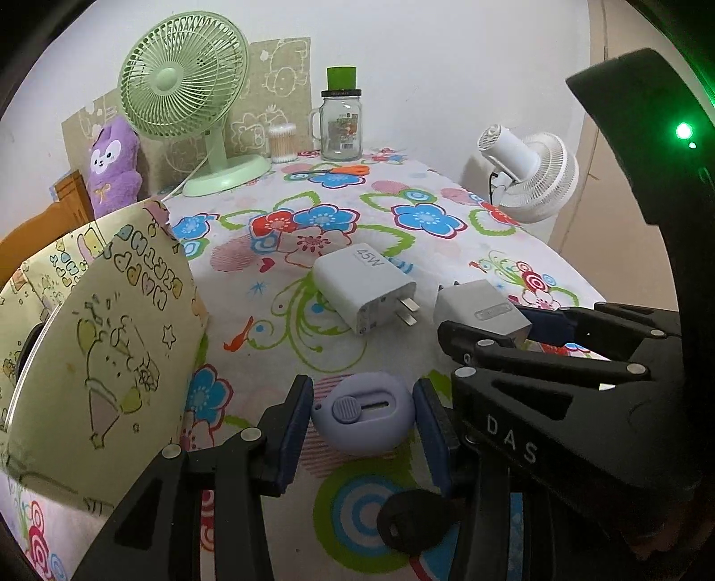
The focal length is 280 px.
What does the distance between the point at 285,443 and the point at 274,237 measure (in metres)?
0.218

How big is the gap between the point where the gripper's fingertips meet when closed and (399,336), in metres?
0.050

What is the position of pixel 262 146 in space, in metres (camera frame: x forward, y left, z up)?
(0.488, 0.212, 0.360)

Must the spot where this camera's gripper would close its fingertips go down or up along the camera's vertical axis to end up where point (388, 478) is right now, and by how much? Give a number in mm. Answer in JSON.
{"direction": "down", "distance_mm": 42}

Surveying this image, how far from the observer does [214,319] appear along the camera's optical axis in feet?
0.586

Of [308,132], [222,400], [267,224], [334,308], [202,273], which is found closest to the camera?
[222,400]

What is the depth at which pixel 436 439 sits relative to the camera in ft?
0.241

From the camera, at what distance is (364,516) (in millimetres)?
97

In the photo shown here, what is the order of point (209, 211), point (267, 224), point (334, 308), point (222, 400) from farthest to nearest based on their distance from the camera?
point (209, 211), point (267, 224), point (334, 308), point (222, 400)

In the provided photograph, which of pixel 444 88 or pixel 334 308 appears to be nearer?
pixel 334 308

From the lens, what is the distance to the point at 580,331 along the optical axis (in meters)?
0.105

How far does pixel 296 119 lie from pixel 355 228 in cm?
41.4

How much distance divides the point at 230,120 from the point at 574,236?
128.6 cm

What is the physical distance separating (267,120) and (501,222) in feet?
1.637

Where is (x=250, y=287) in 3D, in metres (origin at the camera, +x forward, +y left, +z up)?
(0.202, 0.085, 0.020)

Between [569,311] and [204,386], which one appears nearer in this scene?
[569,311]

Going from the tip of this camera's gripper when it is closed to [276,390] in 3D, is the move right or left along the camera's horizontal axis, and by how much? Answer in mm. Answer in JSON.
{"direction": "left", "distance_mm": 46}

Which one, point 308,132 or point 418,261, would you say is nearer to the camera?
point 418,261

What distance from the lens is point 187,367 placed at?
13.5 cm

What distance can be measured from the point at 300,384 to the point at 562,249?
4.323 feet

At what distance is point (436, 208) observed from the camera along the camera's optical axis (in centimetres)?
30.6

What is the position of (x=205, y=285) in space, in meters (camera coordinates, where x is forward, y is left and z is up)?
(0.205, 0.130, 0.023)

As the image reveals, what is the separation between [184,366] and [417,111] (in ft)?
2.335

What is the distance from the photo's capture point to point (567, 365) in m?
0.066

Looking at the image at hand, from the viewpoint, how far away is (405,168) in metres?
0.421

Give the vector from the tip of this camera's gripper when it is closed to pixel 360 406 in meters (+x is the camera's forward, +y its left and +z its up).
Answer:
(-0.022, 0.000, -0.004)

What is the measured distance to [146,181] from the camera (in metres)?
0.414
